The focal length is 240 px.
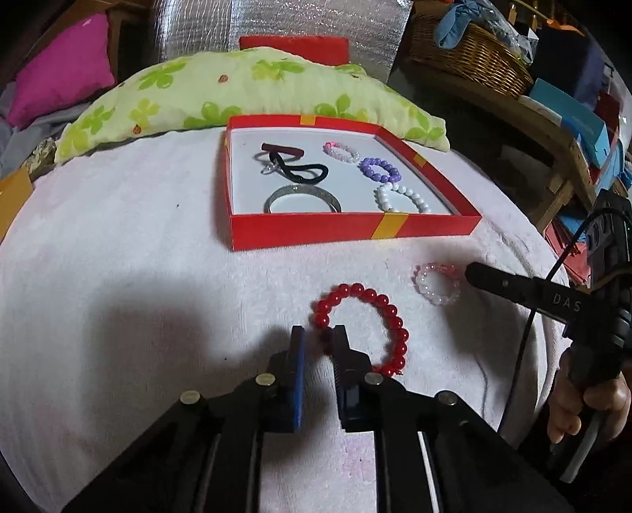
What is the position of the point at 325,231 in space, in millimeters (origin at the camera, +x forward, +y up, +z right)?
(178, 30, 7)

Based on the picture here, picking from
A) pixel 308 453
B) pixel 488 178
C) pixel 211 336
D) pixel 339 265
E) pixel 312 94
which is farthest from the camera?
pixel 488 178

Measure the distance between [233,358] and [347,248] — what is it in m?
0.119

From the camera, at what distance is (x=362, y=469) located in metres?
0.098

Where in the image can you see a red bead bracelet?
(371,312)

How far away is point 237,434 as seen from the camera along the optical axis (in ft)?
0.174

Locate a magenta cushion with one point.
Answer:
(59, 91)

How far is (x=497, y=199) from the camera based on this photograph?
1.324ft

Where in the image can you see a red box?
[427, 227]

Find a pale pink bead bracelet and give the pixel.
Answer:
(435, 282)

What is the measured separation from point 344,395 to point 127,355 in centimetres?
12.6

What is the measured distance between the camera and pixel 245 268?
0.534 ft

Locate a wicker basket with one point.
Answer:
(470, 55)

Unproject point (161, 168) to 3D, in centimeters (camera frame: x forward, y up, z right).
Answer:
(23.1, 12.5, -18.7)

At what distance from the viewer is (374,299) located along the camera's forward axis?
161 mm

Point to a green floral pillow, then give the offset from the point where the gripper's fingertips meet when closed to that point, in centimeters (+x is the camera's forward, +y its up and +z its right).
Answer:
(245,91), offset (18.6, 34.1, -11.9)

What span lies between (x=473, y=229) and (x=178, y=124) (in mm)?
474

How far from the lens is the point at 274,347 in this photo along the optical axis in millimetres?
133

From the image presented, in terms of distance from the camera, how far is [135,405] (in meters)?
0.090

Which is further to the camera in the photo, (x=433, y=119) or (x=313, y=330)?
(x=433, y=119)

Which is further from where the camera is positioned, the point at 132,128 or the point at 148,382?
the point at 132,128

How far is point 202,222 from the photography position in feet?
0.604

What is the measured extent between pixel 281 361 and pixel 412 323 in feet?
0.338
